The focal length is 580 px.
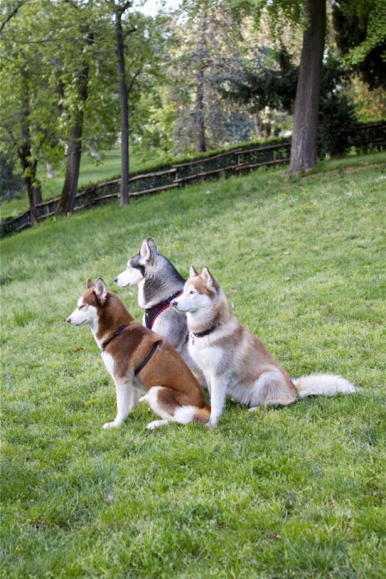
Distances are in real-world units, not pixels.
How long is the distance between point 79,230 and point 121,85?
6.25 metres

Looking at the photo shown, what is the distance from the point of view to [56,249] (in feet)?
63.5

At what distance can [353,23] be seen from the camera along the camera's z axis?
2264 cm

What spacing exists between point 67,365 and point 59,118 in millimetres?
18348

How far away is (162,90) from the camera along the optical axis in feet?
119

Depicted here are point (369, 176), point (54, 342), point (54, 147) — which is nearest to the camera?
point (54, 342)

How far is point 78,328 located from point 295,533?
7.68m

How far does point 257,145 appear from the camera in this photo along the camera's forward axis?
26.6 meters

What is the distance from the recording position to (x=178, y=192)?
24.2 m

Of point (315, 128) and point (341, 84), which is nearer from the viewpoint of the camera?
point (315, 128)

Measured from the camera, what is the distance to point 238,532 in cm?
381

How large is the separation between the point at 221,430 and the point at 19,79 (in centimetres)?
2477

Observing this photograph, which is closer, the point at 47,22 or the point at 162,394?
the point at 162,394

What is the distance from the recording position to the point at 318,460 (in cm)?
469

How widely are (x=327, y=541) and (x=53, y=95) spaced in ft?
85.5

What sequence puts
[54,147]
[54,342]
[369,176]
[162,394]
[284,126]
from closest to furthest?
[162,394], [54,342], [369,176], [54,147], [284,126]

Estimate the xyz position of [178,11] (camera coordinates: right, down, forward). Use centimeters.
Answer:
(-59, -1110, 2331)

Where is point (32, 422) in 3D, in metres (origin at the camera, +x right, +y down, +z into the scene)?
(-1.79, 1.48, 6.51)

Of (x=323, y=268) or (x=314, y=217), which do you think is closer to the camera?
(x=323, y=268)

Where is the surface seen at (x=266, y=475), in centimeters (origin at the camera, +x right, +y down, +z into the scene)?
(57, 145, 457)

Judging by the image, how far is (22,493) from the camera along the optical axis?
15.4 ft

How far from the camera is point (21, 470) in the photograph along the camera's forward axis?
16.8 ft

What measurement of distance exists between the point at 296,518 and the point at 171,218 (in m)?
15.8
